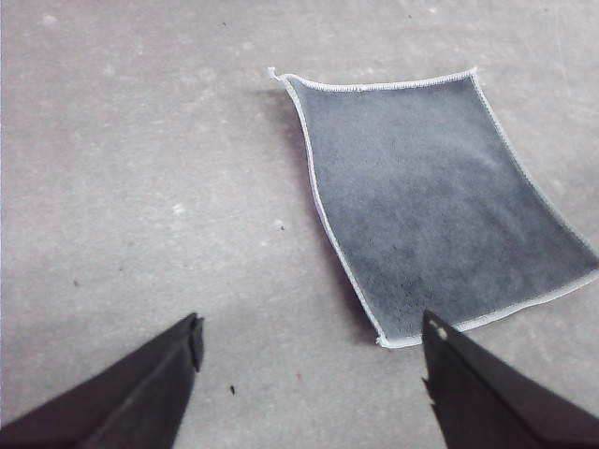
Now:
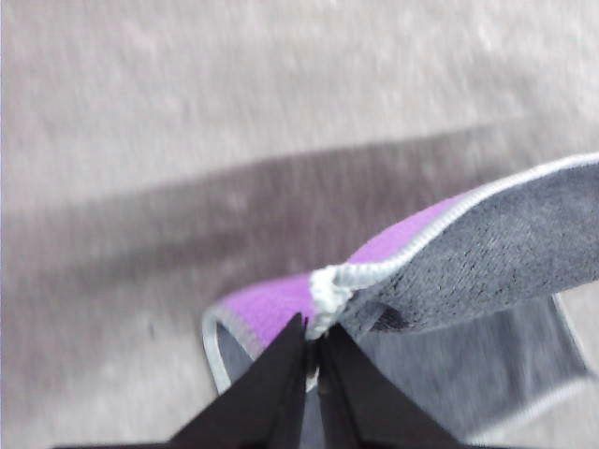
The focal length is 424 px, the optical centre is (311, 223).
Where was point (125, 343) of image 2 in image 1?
[270, 231]
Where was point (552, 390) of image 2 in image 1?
[564, 291]
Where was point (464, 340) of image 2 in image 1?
[480, 250]
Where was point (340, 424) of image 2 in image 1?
on the gripper
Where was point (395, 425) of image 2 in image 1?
on the gripper
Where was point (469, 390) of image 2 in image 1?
[487, 279]
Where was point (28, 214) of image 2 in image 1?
[224, 174]
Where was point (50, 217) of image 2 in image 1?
[233, 176]
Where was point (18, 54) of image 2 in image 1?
[215, 110]
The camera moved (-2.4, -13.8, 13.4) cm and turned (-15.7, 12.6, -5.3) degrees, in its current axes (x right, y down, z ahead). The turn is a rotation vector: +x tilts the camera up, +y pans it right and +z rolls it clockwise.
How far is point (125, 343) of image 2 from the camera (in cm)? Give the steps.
Match in image 1: (270, 231)
Lens distortion: small
Corrected for the turn = (270, 231) rotated by (15.7, -12.6, 5.3) degrees = (174, 101)
Shift in y = 101 - 343 = -242 px
Pixels from centre = 101 - 223 = -122 px
Depth = (focal length * move down - pixels from centre * move ahead) / shift = (424 * (-13.8) - (-122) * 13.4) / (-242) = (-5851.2 - (-1634.8)) / (-242) = -4216.4 / (-242) = 17.4 cm
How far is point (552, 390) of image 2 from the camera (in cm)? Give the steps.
Match in image 1: (564, 291)
Lens distortion: small
Corrected for the turn = (564, 291) rotated by (15.7, -12.6, 5.3) degrees = (447, 190)
Shift in y = 190 - 390 = -200 px
Pixels from centre = 190 - 223 = -33 px
Depth = (focal length * move down - pixels from centre * move ahead) / shift = (424 * (-13.8) - (-33) * 13.4) / (-200) = (-5851.2 - (-442.2)) / (-200) = -5409 / (-200) = 27.0 cm
